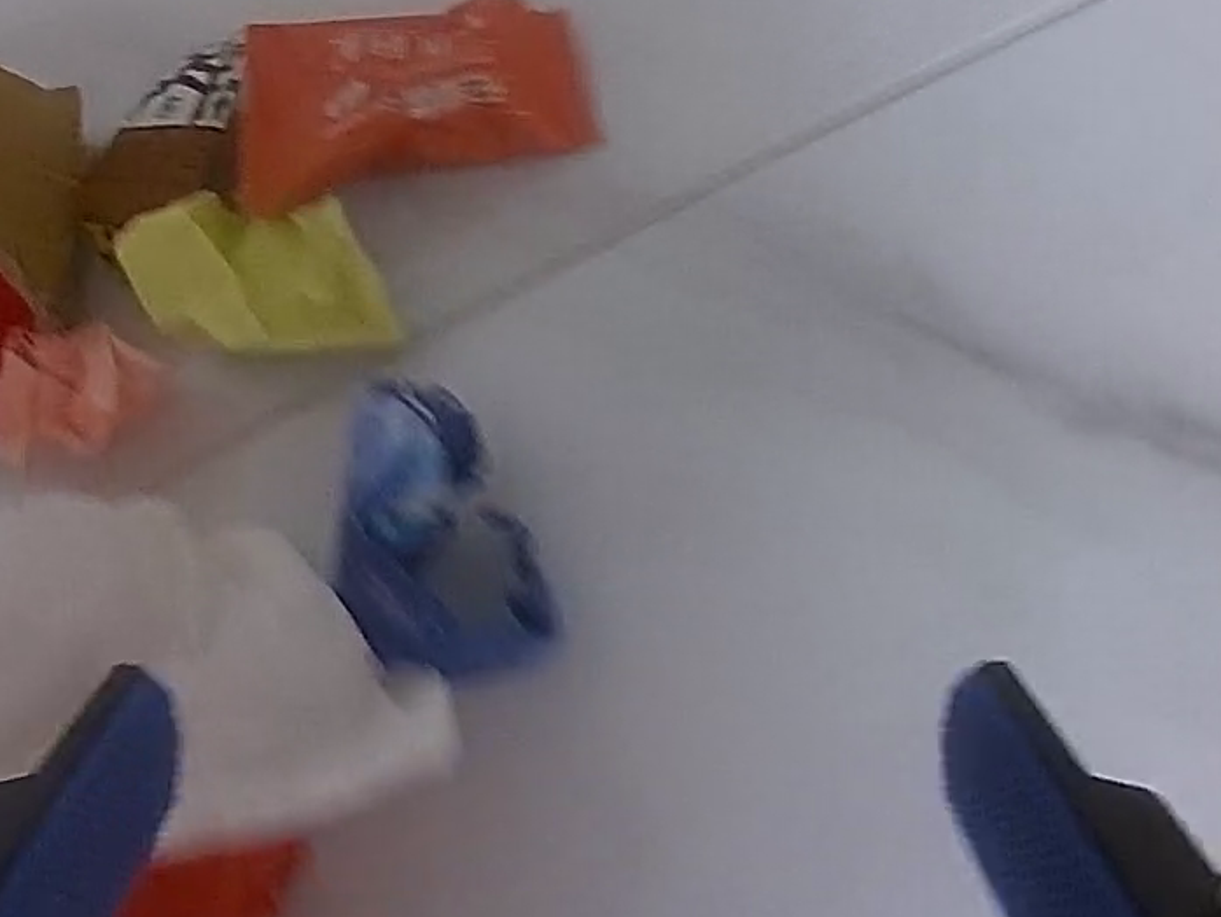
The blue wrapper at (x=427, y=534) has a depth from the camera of 18 centimeters.
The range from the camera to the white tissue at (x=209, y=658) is 17 centimeters.
